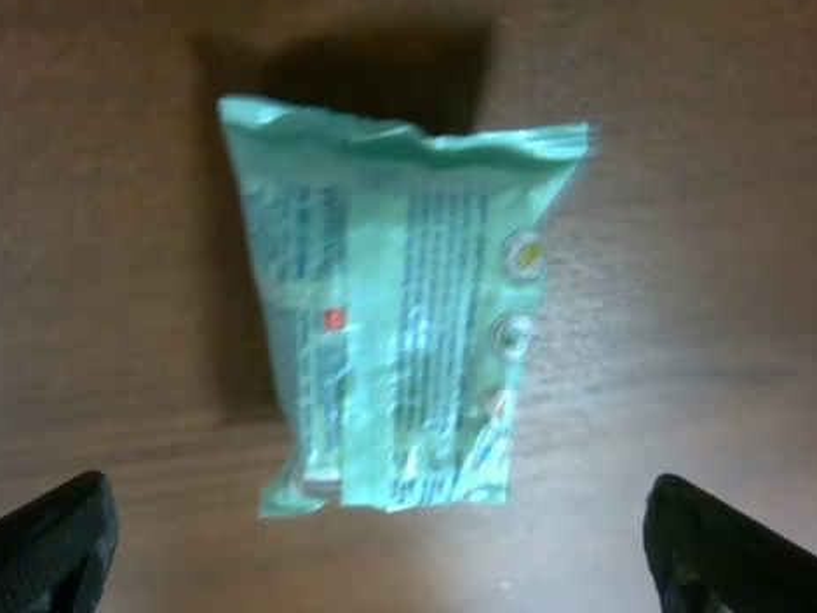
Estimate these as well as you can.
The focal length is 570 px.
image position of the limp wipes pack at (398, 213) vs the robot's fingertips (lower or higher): Higher.
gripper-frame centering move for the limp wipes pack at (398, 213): 0.5 cm right, 3.7 cm up.
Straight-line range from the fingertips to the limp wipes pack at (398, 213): 6.1 cm.
